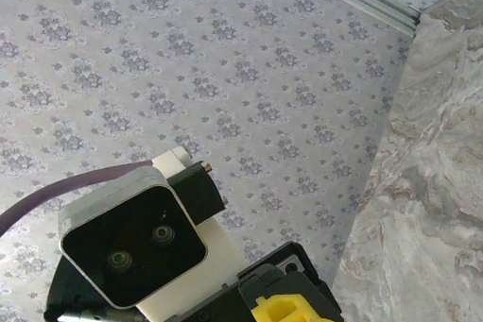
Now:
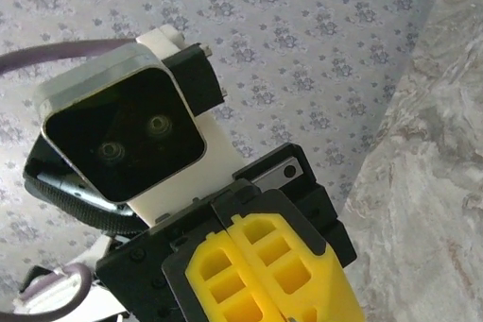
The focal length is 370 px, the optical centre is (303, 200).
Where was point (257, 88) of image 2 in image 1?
[244, 159]
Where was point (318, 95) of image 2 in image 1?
[303, 161]
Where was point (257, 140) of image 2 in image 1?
[247, 209]
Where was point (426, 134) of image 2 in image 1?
[411, 193]
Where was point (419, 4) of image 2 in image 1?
[390, 70]
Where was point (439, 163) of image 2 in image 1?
[427, 222]
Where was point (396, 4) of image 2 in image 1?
[369, 72]
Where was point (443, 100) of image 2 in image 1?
[424, 160]
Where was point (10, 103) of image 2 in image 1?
[2, 195]
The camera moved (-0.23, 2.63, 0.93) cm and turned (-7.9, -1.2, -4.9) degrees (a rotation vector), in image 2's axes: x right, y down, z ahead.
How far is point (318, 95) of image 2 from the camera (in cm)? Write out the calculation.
Match in image 1: (303, 161)
Lens distortion: small
Corrected for the turn = (303, 161) rotated by (7.9, 1.2, 4.9) degrees = (316, 109)
Parallax in y = 109 - 95 = 14 px
Pixels from centre = 109 - 200 = -91 px
Depth = (focal length * move down - pixels from centre * move ahead) / parallax = (370 * 2.63 - (-91) * 0.93) / 14 = (973.1 - (-84.63)) / 14 = 1057.73 / 14 = 75.6 cm
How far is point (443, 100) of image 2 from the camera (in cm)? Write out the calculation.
Match in image 1: (424, 160)
Lens distortion: small
Corrected for the turn = (424, 160) rotated by (7.9, 1.2, 4.9) degrees = (441, 118)
Parallax in y = 118 - 100 = 18 px
Pixels from centre = 118 - 200 = -82 px
Depth = (focal length * move down - pixels from centre * move ahead) / parallax = (370 * 2.63 - (-82) * 0.93) / 18 = (973.1 - (-76.26)) / 18 = 1049.36 / 18 = 58.3 cm
